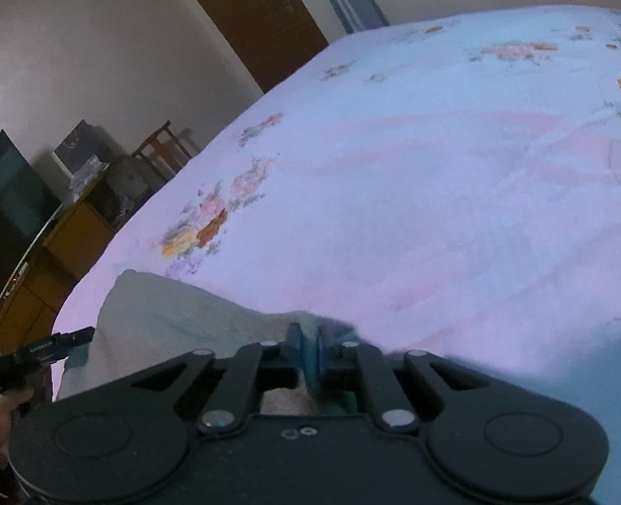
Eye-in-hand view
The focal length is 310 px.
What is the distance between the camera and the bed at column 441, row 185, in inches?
7.2 inches
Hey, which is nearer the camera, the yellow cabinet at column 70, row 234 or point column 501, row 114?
point column 501, row 114
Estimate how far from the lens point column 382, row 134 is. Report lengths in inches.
10.7 inches
